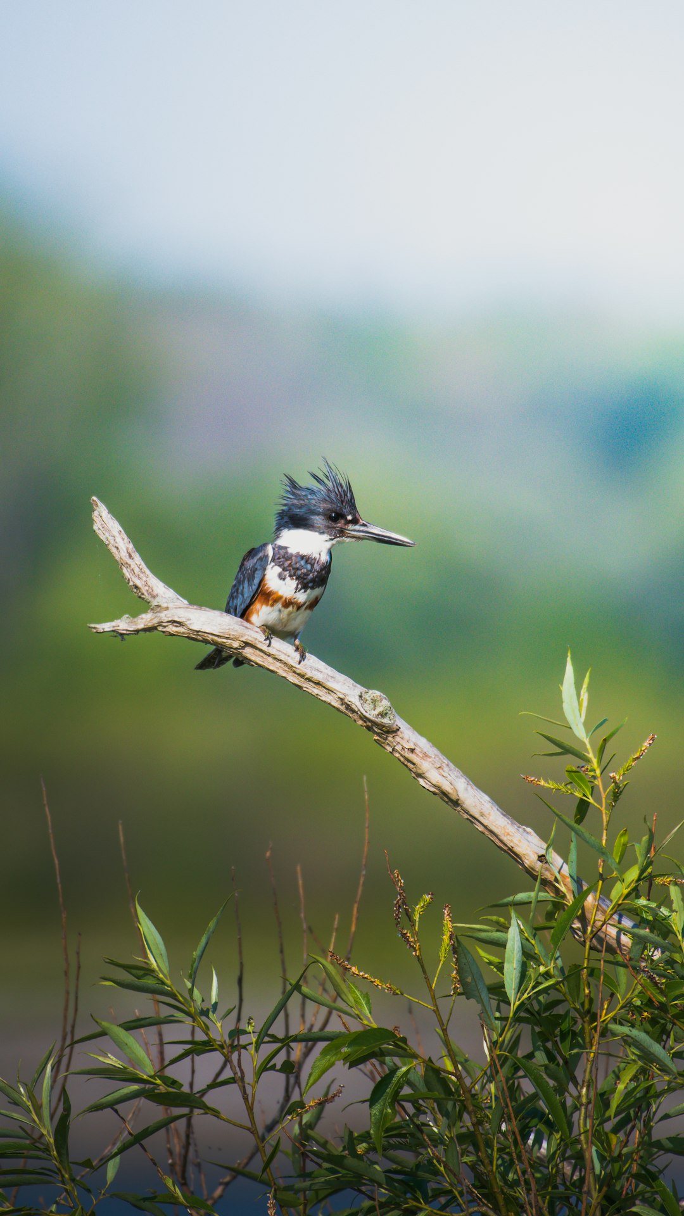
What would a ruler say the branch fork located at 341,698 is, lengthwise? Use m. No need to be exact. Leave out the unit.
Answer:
0.6
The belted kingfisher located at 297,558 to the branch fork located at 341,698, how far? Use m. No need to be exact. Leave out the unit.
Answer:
0.3
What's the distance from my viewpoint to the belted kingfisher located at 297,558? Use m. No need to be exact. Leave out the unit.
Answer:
1.5
